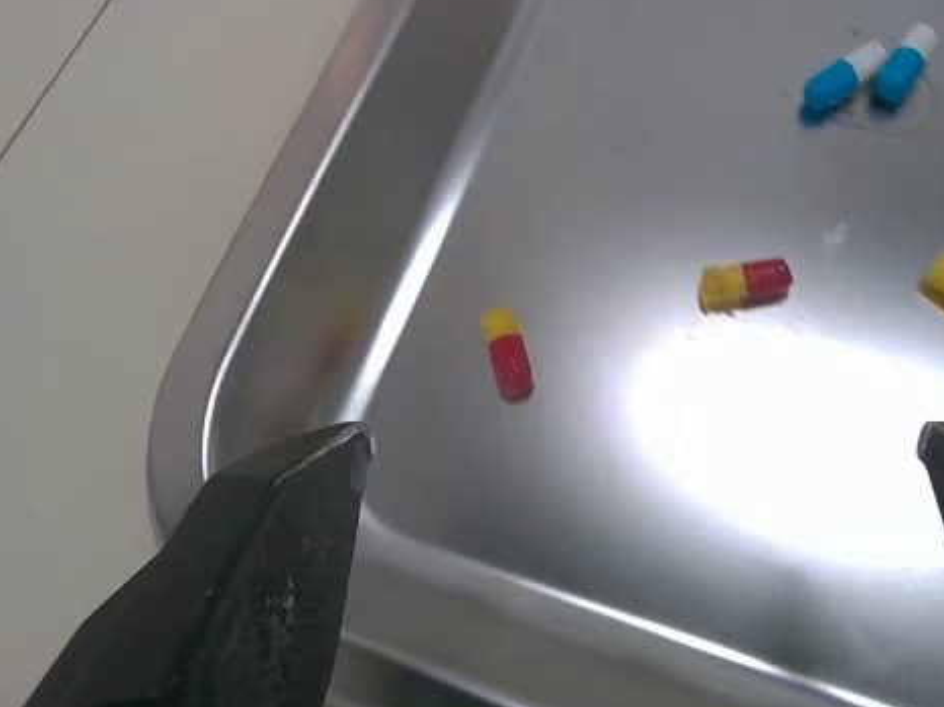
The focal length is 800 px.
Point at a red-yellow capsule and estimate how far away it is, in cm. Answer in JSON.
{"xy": [507, 353], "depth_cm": 16.2}
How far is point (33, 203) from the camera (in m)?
0.20
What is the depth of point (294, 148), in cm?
16.3
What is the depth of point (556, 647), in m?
0.14
